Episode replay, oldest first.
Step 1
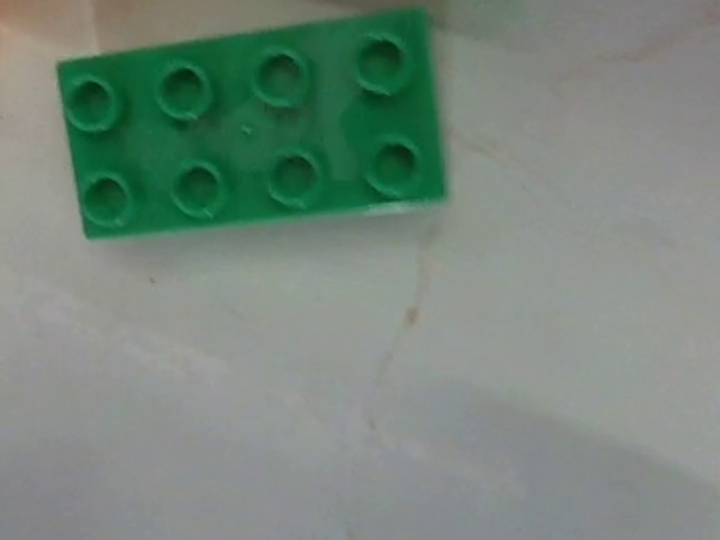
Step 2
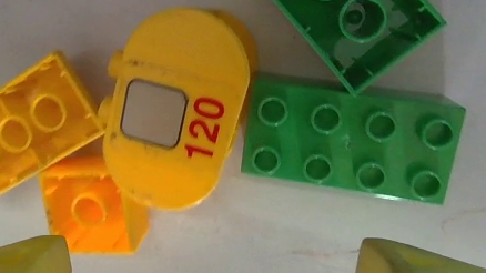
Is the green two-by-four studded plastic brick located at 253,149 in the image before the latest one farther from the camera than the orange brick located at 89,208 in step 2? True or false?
False.
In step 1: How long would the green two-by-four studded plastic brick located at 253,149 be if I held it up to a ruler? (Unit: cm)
6.2
